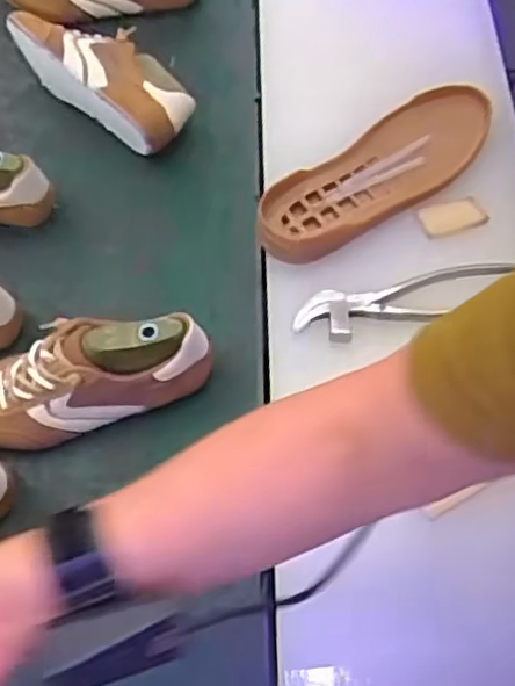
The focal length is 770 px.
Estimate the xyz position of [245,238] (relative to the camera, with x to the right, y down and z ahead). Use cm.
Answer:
(-1.3, -10.6, 77.9)

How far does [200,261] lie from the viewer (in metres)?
0.772

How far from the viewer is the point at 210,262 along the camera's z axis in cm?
77.0

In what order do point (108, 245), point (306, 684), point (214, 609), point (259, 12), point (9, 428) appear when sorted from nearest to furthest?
point (214, 609) < point (306, 684) < point (9, 428) < point (108, 245) < point (259, 12)

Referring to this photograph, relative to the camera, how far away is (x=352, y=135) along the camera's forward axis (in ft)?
3.747

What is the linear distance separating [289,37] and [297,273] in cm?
51.4

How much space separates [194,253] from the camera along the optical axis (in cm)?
77.4

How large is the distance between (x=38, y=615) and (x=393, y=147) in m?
0.533

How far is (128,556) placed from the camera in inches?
15.67

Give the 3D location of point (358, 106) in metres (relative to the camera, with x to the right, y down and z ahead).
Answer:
(0.146, -0.343, 1.116)

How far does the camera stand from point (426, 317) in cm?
64.9

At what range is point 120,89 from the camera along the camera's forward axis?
78.1 centimetres

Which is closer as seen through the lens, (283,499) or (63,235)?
(283,499)

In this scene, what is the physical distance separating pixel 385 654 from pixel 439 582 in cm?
6.1

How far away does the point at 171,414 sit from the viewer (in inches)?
26.95

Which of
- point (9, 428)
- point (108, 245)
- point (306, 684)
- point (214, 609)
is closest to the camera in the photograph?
point (214, 609)

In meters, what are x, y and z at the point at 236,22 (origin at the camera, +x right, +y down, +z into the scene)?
(-0.027, -0.395, 0.943)

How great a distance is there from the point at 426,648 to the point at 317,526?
0.175 m

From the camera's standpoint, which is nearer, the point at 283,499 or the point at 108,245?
the point at 283,499

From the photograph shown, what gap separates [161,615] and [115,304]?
1.428 ft

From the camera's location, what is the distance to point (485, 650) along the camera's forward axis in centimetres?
52.9

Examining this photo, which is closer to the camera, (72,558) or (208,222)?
(72,558)

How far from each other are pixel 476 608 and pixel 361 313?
0.247 m
